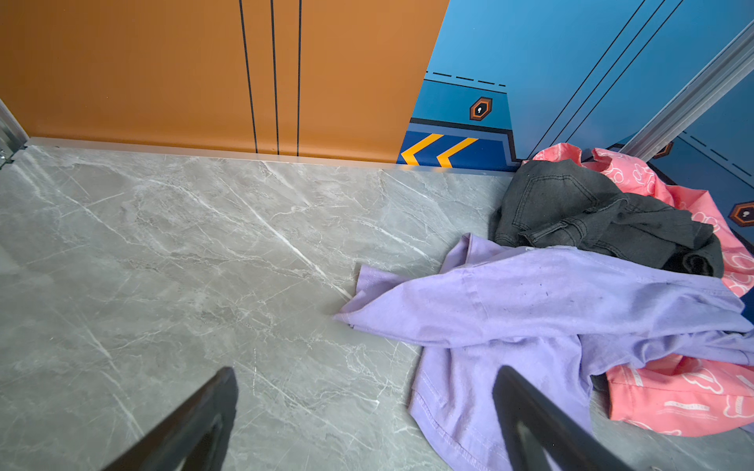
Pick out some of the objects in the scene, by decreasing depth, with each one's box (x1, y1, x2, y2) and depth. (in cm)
black denim garment: [490, 161, 724, 277], 46.0 cm
lavender cloth garment: [335, 235, 754, 471], 30.0 cm

